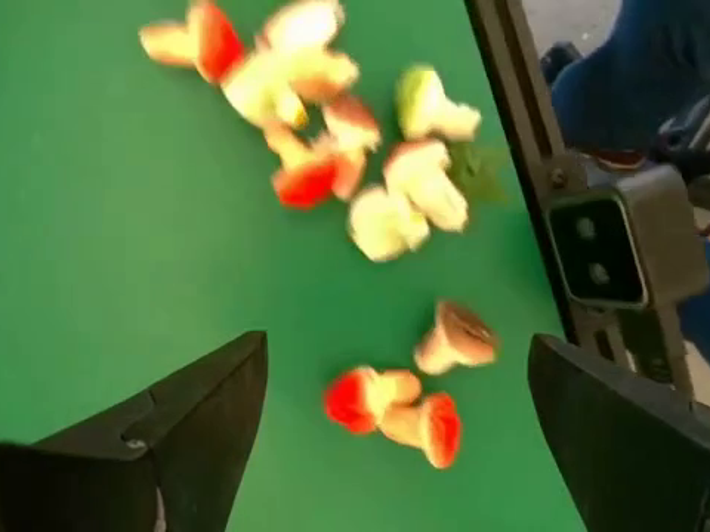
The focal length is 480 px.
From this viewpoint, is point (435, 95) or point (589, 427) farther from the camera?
point (435, 95)

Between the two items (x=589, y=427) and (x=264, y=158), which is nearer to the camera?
(x=589, y=427)

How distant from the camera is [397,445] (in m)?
0.21

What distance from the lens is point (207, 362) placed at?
8.5cm

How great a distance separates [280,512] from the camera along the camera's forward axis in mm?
206

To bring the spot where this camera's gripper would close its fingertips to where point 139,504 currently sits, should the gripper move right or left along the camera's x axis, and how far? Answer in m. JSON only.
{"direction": "left", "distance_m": 0.033}

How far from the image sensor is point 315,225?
0.676ft

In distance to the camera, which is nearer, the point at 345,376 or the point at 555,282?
the point at 345,376

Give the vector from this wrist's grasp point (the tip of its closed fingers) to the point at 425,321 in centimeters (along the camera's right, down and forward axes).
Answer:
(2.4, 0.4, 10.3)

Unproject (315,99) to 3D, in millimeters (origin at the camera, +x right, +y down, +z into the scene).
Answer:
(-16, -65, 188)

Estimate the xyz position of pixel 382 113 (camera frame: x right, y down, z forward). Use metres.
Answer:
(0.012, -0.066, 0.208)

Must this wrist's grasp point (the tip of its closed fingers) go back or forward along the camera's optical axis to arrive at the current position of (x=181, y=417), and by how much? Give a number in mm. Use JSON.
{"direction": "back", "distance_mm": 44}

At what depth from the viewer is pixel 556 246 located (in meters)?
0.20

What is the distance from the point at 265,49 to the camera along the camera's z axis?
0.608 feet

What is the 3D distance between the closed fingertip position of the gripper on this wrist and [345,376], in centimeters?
8.6

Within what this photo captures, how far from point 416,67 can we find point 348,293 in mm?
103

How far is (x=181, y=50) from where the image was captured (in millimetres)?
187

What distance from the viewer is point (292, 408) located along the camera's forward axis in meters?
0.21

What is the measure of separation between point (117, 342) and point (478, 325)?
0.15 meters

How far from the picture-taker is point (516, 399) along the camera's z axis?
21.9cm

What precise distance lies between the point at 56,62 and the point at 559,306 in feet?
0.79

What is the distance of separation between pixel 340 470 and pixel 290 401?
3.9cm

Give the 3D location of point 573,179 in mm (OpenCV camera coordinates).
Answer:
(97, -38, 214)

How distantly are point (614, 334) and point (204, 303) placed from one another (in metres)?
0.18

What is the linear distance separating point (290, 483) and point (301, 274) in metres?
0.09

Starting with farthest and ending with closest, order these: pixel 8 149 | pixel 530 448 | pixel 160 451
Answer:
1. pixel 530 448
2. pixel 8 149
3. pixel 160 451

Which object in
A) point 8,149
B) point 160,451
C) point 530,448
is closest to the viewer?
point 160,451
